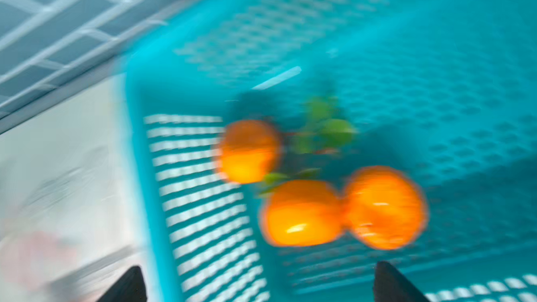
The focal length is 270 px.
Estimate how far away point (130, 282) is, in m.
0.085
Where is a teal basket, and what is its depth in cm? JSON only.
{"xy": [447, 6], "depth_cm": 22.8}
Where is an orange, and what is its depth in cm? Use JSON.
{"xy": [386, 208], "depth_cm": 19.3}
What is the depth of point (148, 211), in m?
0.189
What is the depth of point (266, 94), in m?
0.277
